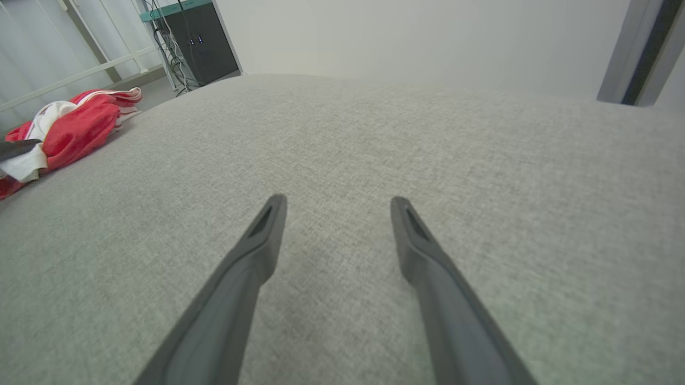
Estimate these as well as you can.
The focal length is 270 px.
From the camera, how far is the surface at (408, 234)? -> Roughly 8.6 centimetres.
how far away is the surface at (162, 185) from the camera in this shot -> Roughly 18.2 centimetres.
How far does the surface at (525, 147) lie from the point of view of this shot? -> Roughly 14.2 centimetres.
Between the surface at (525, 147) and the surface at (508, 29), what's the distance? -> Roughly 39.6 centimetres.
